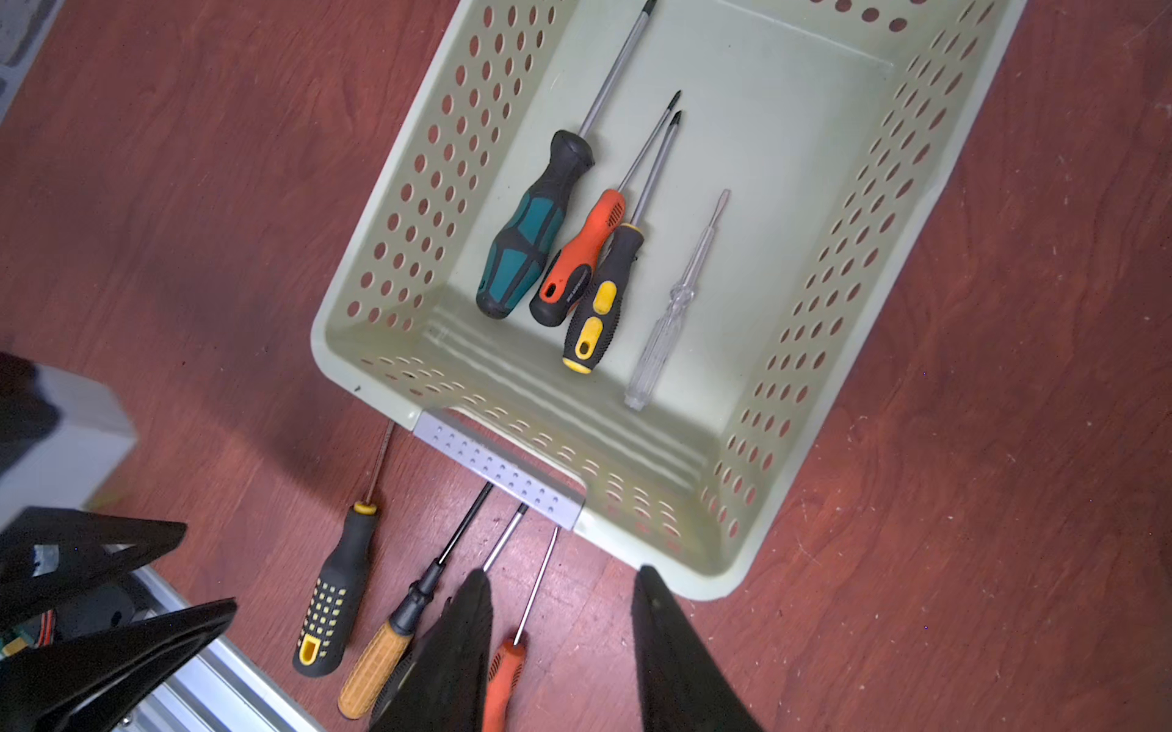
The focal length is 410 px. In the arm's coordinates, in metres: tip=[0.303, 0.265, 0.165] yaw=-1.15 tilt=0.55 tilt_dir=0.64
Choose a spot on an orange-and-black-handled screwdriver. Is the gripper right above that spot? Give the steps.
Orange-and-black-handled screwdriver: at (571, 268)
Going straight down, the gripper lands at: (599, 507)
Gap right in the image ≈ -0.020 m
Gap up in the image ≈ 0.111 m
Image right, in the arm's axes = (cos(yaw), sin(yaw)) = (cos(-1.15), sin(-1.15)) = (0.408, -0.913)
Image up, in the arm's axes = (-sin(yaw), cos(yaw)) = (0.913, 0.408)
Move = gap right × image right + gap up × image up = -0.020 × (0.408, -0.913) + 0.111 × (0.913, 0.408) = (0.093, 0.064) m
New position = tip + move = (0.303, 0.265) + (0.093, 0.064) = (0.396, 0.329) m
Length of the move = √(0.093² + 0.064²) = 0.113 m
Lined up (within 0.02 m)? 0.113 ≥ 0.02, so no
